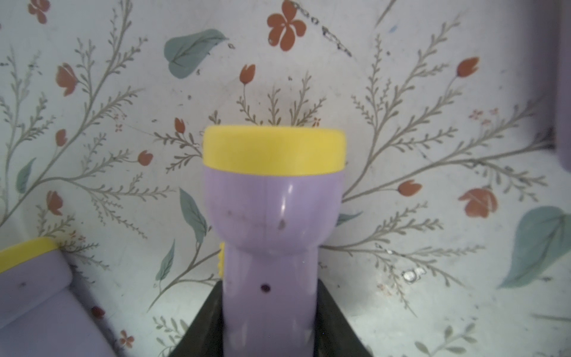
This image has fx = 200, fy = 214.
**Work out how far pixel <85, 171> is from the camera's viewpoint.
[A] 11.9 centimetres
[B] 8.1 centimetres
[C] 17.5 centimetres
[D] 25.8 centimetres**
A

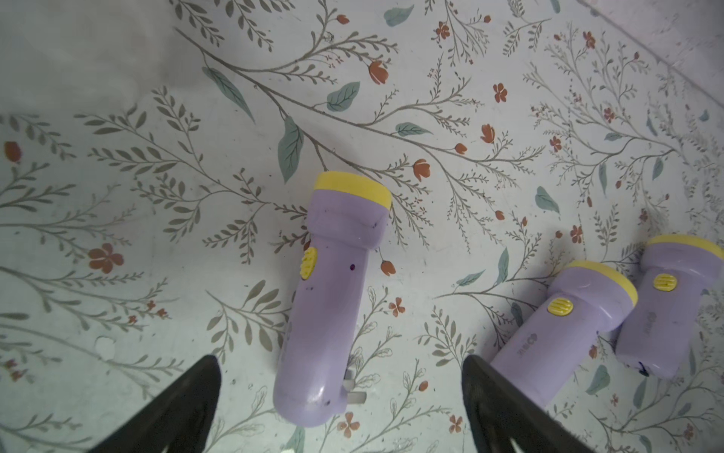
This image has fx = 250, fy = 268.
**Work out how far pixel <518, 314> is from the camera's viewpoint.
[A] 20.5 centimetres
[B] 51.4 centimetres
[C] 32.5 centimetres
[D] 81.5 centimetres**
A

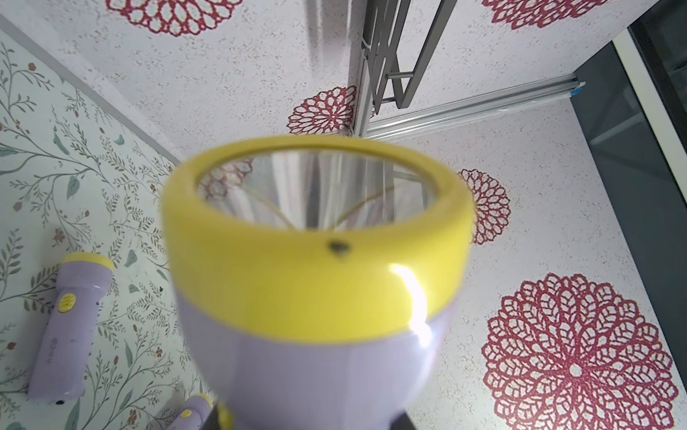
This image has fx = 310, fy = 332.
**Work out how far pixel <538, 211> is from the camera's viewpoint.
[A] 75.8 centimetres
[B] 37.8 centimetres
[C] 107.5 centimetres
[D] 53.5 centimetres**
A

